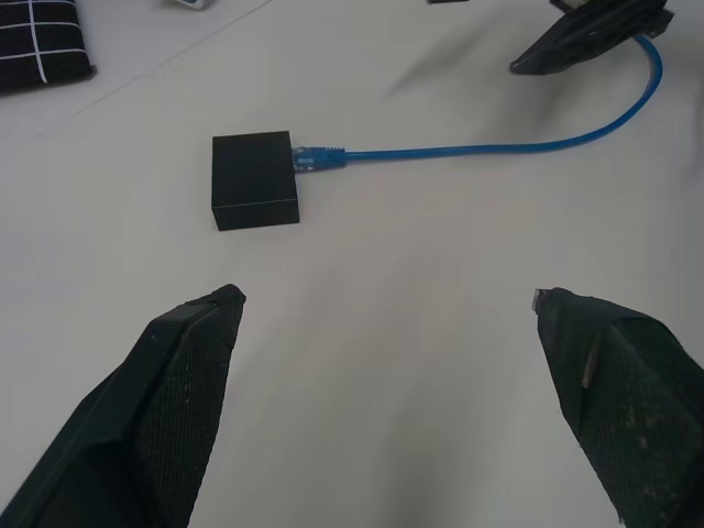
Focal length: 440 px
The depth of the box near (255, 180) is 0.225 meters.
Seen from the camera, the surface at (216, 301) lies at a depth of 0.091 meters.
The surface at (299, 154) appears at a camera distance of 0.246 meters.
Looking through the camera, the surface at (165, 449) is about 0.063 meters away.
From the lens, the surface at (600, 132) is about 0.280 meters away.
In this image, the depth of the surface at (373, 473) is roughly 0.165 meters.
